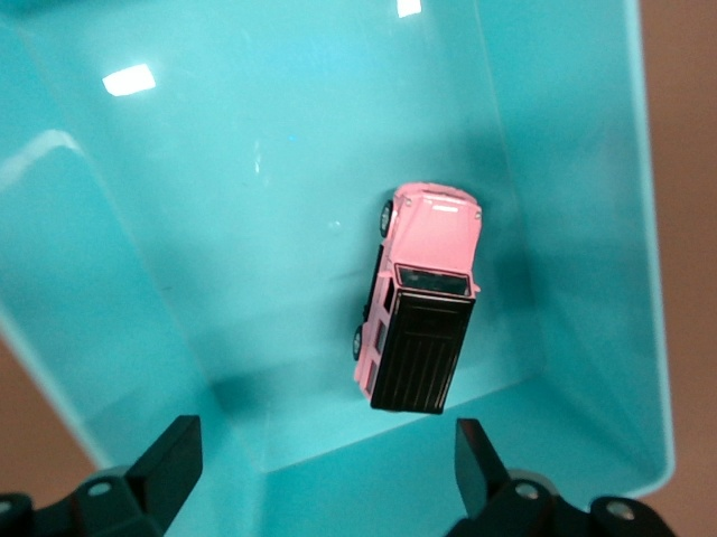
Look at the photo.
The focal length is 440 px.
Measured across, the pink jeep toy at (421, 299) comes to 2.3 inches.
